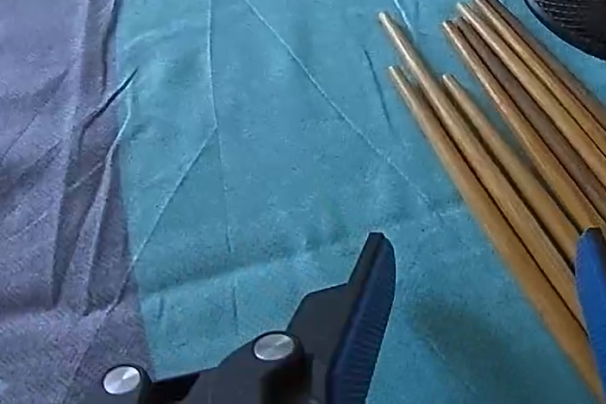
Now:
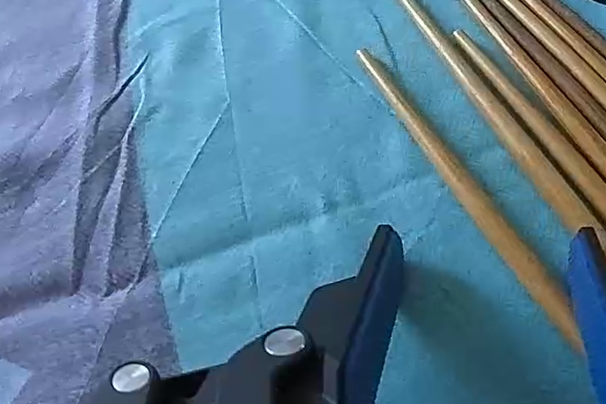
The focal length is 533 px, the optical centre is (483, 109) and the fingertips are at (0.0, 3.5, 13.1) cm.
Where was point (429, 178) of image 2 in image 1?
[412, 221]
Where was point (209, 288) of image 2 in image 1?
[190, 314]
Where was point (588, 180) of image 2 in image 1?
[565, 232]
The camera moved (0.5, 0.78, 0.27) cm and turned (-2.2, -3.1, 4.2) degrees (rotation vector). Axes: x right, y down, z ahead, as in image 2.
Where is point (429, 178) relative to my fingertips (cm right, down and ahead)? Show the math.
In image 1: (412, 221)
Lens distortion: too large to triangulate
Depth by eye ≈ 14.1 cm
Right of the camera = (x − centre x) × depth ÷ focal length = (429 − 483) × 14.1 ÷ 533 = -1.4 cm
Down from the camera = (y − centre y) × depth ÷ focal length = (178 − 109) × 14.1 ÷ 533 = 1.8 cm
From the fingertips = (right, down, depth) − fingertips = (-1.4, 1.8, 14.1) − (0.0, 3.5, 13.1) = (-1.4, -1.7, 1.0) cm
Between the fingers? maybe
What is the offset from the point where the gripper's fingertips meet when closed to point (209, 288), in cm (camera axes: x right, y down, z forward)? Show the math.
In image 1: (190, 314)
Lens distortion: too large to triangulate
Depth by eye ≈ 11.4 cm
Right of the camera ≈ -6.8 cm
Down from the camera ≈ 4.4 cm
From the fingertips = (right, down, depth) − fingertips = (-6.8, 4.4, 11.4) − (0.0, 3.5, 13.1) = (-6.8, 0.9, -1.7) cm
Between the fingers? no
